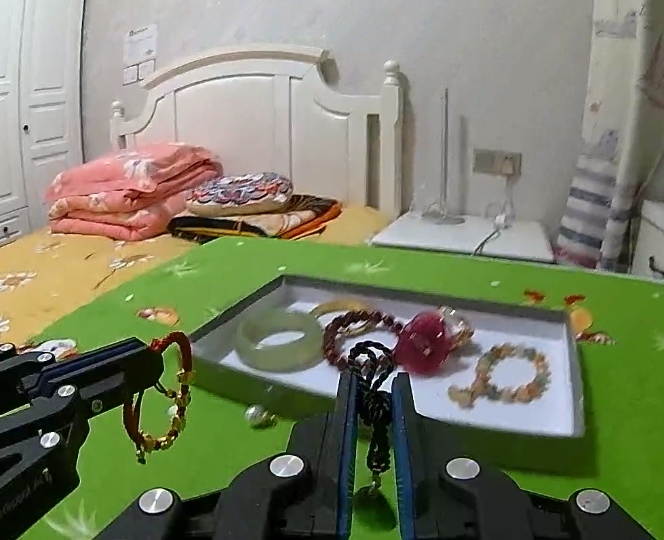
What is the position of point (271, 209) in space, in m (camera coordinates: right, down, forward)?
(-0.192, -0.189, 1.309)

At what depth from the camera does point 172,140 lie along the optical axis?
72.54 inches

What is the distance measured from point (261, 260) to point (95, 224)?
1.244 metres

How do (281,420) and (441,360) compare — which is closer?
(281,420)

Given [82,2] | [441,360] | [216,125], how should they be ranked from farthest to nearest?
[82,2] → [216,125] → [441,360]

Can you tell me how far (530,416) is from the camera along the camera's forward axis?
250 millimetres

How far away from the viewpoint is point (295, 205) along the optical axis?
1.430 metres

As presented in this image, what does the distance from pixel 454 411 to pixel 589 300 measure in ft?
0.872

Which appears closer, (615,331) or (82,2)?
(615,331)

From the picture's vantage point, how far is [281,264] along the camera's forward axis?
56.7cm

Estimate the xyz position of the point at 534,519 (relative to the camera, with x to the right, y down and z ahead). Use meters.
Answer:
(0.037, 0.047, 0.062)

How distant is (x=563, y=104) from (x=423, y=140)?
529mm

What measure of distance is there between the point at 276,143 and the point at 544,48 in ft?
3.574

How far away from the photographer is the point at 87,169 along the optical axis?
149.7cm

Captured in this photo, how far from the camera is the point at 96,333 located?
1.302 feet

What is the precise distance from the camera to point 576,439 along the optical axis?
0.616 feet

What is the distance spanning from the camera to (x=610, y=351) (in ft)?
1.029

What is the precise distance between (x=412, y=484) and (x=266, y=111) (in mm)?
1705

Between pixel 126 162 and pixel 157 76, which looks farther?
pixel 157 76

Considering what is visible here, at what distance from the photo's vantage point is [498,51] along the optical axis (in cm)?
122.9

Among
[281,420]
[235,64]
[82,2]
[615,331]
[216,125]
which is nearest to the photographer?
[281,420]

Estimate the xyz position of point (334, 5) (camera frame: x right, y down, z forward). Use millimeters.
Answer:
(-16, -1027, 1400)

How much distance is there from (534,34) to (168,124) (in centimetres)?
162.0
